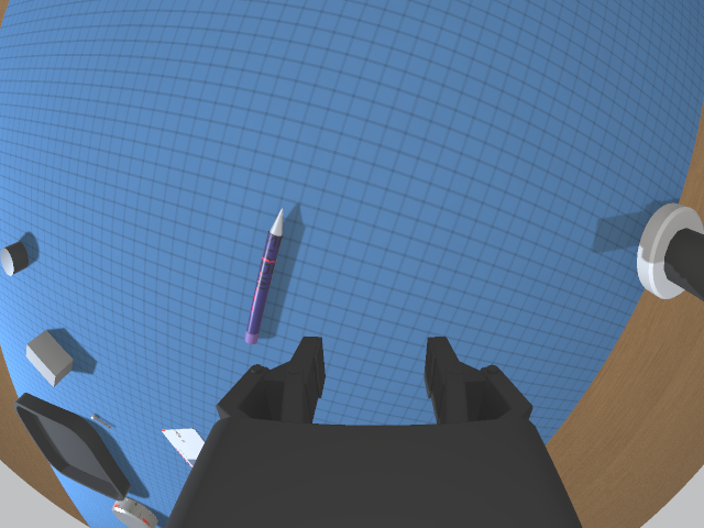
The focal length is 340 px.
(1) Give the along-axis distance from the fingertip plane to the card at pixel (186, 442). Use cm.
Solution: Around 9.0 cm.
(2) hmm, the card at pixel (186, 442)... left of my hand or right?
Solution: Left.
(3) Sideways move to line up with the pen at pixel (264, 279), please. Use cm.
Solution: Left by 7.8 cm.
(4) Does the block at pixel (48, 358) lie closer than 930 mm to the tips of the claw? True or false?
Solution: True.
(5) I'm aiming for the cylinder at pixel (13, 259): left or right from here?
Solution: Left.
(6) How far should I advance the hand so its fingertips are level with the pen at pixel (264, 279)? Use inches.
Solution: Around 3.3 in.
